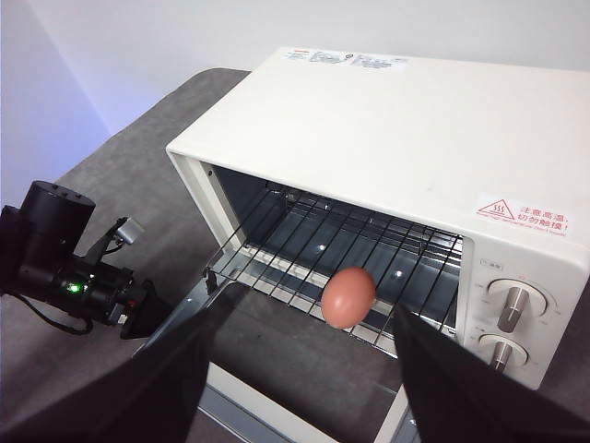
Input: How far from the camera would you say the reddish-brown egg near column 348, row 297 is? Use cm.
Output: 37.5 cm, roughly.
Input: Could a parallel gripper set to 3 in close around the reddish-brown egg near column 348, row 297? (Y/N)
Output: Y
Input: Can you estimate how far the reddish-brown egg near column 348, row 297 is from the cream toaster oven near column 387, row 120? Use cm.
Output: Straight line: 16.0 cm.
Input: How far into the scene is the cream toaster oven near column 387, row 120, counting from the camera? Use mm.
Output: 359 mm, roughly.
